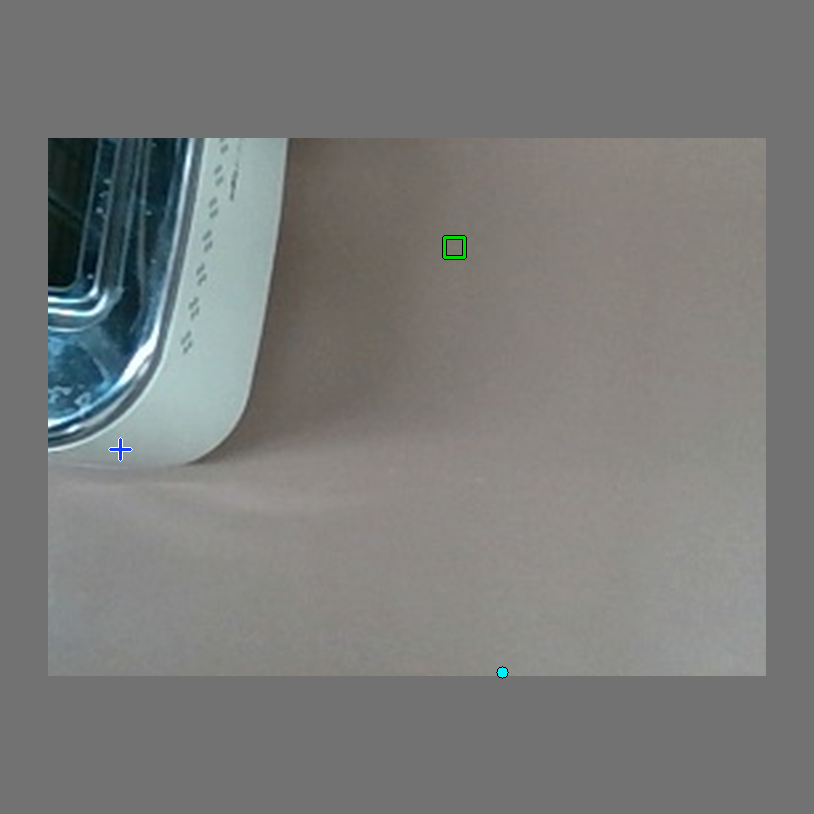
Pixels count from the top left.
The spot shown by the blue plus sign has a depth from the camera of 0.414 m.
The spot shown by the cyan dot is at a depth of 0.515 m.
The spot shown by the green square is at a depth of 0.536 m.
